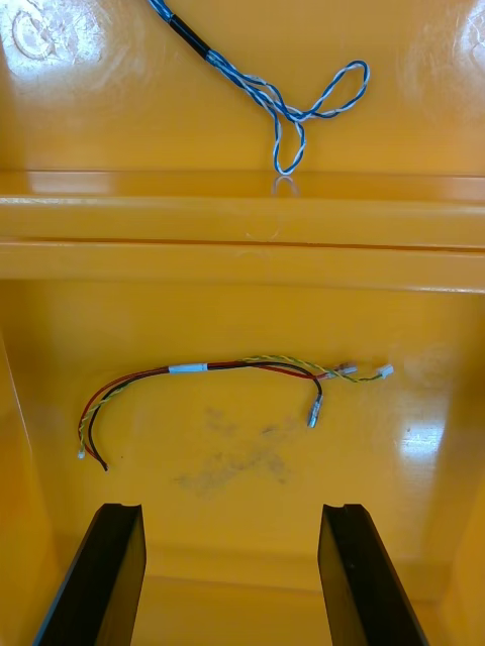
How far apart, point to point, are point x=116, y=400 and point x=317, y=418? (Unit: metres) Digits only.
0.123
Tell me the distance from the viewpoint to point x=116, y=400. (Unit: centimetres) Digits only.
24.6
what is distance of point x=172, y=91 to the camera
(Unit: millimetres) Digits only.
175
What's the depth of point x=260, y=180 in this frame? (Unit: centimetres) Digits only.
17.4
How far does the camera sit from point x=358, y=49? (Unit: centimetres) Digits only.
16.3
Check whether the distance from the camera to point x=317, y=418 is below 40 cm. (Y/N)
Y.
